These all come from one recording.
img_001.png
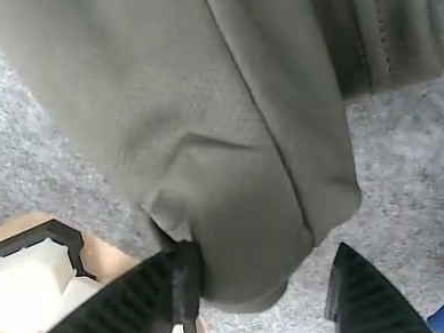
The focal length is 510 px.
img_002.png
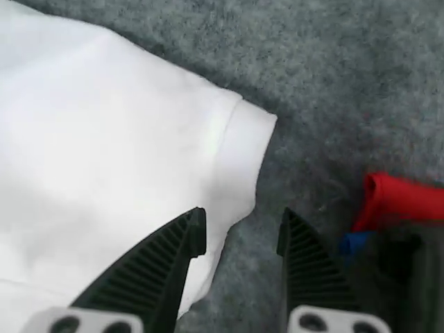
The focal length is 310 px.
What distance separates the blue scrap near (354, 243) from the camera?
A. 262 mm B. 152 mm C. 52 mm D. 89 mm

B

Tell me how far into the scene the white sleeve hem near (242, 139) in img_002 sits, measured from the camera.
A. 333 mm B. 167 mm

B

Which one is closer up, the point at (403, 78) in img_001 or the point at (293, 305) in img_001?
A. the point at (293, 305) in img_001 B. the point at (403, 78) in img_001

B

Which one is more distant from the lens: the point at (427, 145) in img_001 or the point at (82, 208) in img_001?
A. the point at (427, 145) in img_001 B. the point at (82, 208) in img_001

B

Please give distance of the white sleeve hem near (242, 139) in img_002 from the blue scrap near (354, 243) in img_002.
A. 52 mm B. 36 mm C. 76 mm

C

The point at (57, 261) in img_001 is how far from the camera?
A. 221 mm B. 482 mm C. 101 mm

A

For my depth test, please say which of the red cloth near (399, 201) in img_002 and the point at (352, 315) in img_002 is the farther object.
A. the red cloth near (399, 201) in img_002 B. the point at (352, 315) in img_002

A

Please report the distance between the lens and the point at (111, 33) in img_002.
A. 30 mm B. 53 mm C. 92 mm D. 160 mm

D

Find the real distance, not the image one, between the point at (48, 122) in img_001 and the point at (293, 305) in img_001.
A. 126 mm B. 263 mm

A

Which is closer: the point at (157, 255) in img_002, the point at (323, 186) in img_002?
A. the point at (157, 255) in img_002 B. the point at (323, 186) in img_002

A

